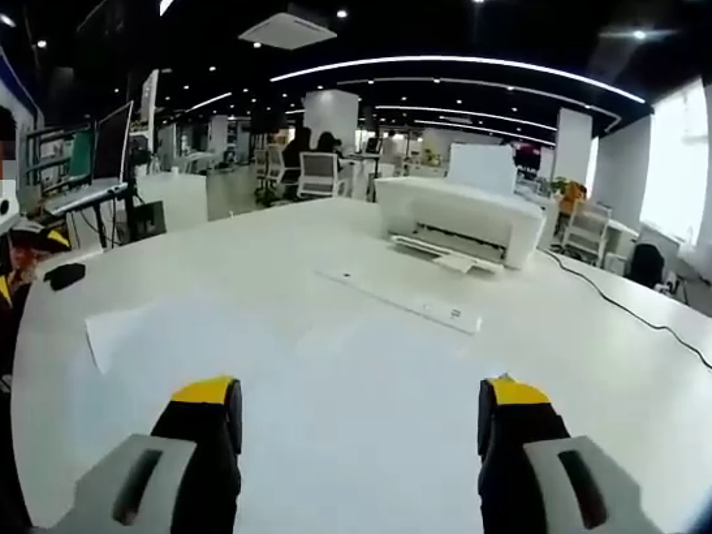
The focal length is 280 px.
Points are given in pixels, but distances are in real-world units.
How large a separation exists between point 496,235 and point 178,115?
19.899ft

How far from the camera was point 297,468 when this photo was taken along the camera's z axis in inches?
6.65

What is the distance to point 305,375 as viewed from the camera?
26.6cm

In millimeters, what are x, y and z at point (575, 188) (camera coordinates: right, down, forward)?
(2187, -767, 1996)

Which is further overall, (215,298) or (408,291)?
(408,291)

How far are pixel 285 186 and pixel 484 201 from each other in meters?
3.641

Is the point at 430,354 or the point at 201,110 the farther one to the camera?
the point at 201,110

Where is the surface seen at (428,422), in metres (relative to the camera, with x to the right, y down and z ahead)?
(0.067, 0.145, 0.220)

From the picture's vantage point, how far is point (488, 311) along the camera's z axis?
402mm

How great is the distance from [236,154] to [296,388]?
5584 mm

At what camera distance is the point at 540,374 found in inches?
10.60

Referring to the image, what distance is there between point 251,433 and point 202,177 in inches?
84.59

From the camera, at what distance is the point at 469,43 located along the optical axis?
255.0 cm

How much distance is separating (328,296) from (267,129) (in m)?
4.948

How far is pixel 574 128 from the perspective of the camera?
3420 mm

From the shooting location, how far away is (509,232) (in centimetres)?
54.5

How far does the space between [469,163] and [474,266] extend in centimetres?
42.5

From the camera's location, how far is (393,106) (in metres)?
4.888

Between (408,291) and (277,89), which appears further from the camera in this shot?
(277,89)

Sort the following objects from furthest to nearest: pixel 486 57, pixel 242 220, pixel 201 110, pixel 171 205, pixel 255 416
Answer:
1. pixel 201 110
2. pixel 486 57
3. pixel 171 205
4. pixel 242 220
5. pixel 255 416

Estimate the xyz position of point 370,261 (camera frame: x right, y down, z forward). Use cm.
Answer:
(2.9, -1.2, 55.4)

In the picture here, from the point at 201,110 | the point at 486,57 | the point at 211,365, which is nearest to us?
the point at 211,365

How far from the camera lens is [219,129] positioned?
14.583 feet
